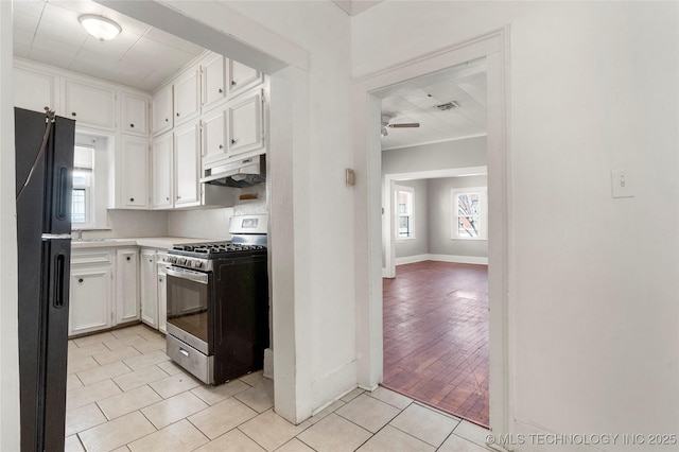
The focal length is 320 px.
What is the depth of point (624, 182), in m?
1.363
